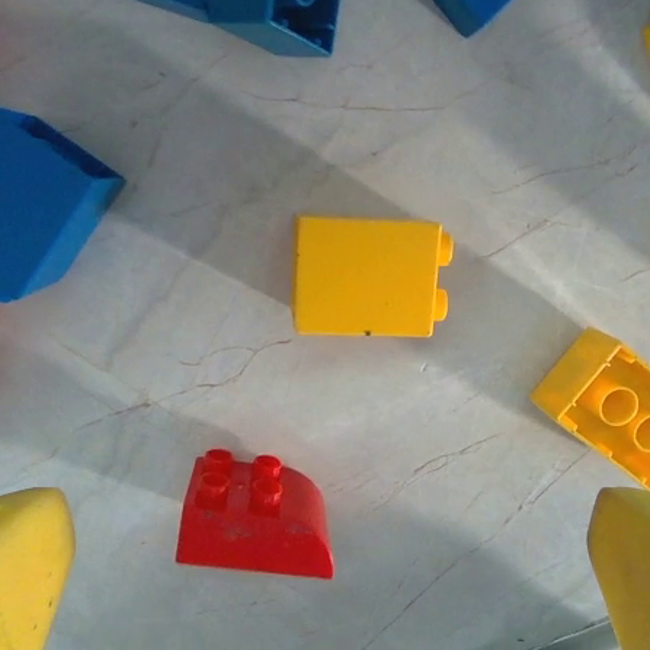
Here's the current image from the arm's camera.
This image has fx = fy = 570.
In the camera's image, would moving the red rounded brick located at 255,516 straight to the right head it toward the yellow brick located at 368,277?
=> yes
Would moving the yellow brick located at 368,277 rightward in the camera view bring it horizontally closer to the red rounded brick located at 255,516?
=> no
Treated as a south-up map, would the red rounded brick located at 255,516 lie to the north of the yellow brick located at 368,277?
=> yes
